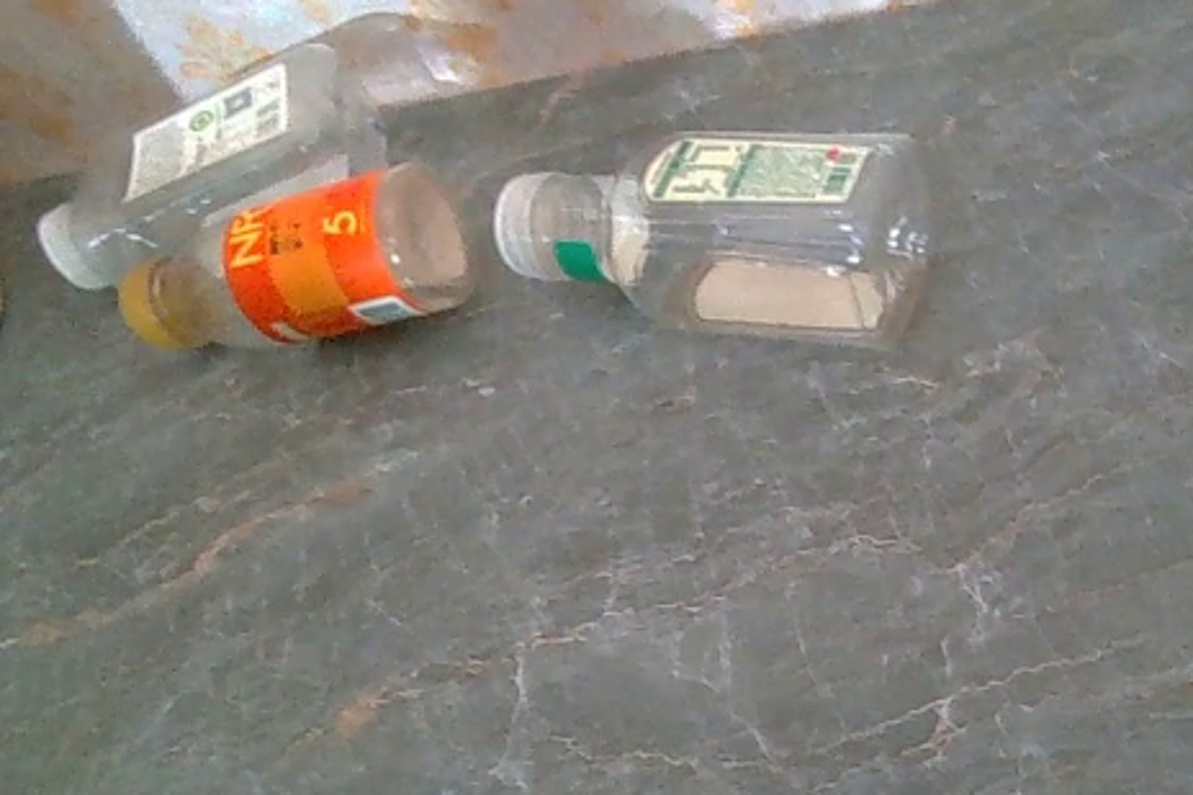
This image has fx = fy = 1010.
- Is the white-labelled bottle near 777,232 more than 1 inch wide, edge to edge?
- yes
- Length of the white-labelled bottle near 777,232 (longest side)?
- 6.4 inches, roughly.
- I need to know which of the orange-label bottle near 304,261 and the white-labelled bottle near 777,232 is farther from the camera.
- The more distant is the orange-label bottle.
- Distance of the white-labelled bottle near 777,232 relative to the green-and-white label near 698,168?
- Roughly 1.7 inches in a straight line.
